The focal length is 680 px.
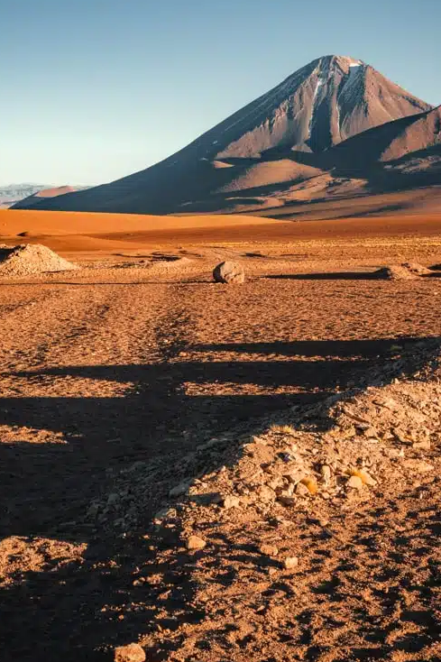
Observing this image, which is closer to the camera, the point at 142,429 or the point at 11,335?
the point at 142,429

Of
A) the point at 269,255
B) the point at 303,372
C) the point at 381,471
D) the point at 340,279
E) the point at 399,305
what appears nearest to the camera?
the point at 381,471

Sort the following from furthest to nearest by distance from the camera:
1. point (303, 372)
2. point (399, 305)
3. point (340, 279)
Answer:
point (340, 279)
point (399, 305)
point (303, 372)

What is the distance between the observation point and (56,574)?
592 cm

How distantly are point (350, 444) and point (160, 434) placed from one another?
2.82 meters

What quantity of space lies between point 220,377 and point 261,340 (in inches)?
127

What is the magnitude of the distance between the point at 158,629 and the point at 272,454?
287 cm

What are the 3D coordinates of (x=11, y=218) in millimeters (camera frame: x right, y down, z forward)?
(-23363, -12615, 75679)

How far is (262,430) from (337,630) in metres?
3.80

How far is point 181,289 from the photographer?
25.8 meters

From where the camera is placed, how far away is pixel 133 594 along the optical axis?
5465 millimetres

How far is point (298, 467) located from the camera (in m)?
7.36

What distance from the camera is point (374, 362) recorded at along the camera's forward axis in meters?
13.4

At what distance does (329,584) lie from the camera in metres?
5.44

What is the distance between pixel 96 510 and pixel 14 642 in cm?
210

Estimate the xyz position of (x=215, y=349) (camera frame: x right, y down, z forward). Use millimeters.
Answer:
(-108, 381, 14719)

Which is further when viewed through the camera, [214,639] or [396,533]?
[396,533]

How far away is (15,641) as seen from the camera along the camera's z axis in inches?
196

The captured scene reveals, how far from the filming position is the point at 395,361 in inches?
464

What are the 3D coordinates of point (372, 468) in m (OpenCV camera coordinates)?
(1.71, 1.52, 7.68)

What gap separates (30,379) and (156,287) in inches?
576

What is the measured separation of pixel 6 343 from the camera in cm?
1607

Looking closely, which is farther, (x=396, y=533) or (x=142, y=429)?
(x=142, y=429)
